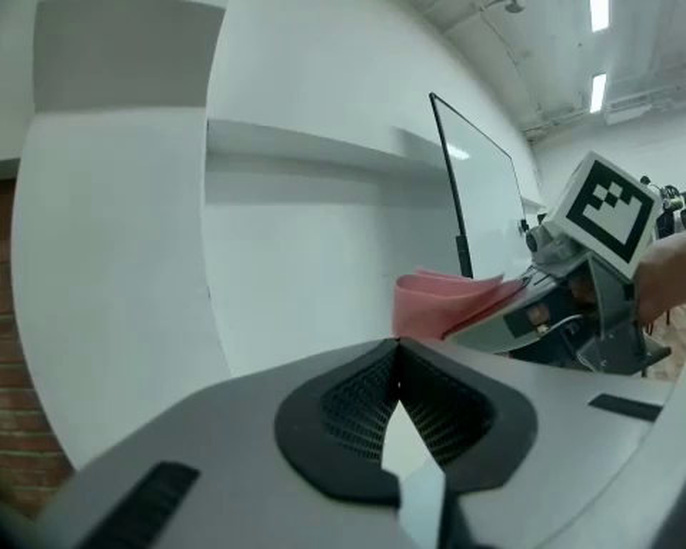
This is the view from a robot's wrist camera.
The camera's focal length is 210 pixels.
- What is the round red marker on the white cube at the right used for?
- The marker on the white cube is a black and white square pattern, not a round red one, and it is probably used for tracking.
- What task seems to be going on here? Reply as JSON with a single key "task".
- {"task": "handling a piece of soft pink material with two grippers"}
- In this picture, how far from the camera is point <449, 95>? Roughly is fine.
- That's 99 cm.
- Please determine how far apart point <452, 326> and the cloth @ <439, 302> are. Roughly is fine.
- roughly 3 cm
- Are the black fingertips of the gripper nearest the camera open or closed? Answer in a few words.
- Closed, tips together
- For the cloth @ <439, 302> and point <450, 379>, whose distance to the camera is larger?
- My answer is the cloth @ <439, 302>.
